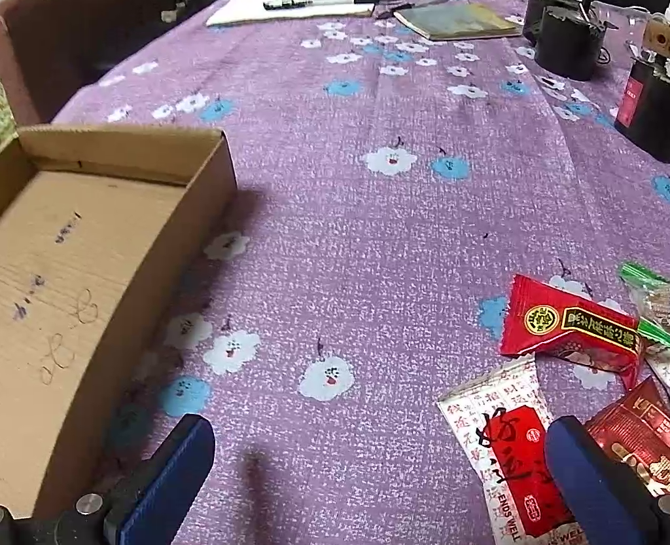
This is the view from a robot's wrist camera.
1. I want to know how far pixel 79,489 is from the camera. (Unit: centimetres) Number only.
10.8
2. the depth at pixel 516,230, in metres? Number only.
0.172
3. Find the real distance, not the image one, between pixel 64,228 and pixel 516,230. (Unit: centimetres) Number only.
24.4
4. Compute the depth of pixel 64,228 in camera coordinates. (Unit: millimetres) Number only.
196
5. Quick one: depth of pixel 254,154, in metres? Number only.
0.219
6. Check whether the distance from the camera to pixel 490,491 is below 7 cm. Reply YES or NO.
NO
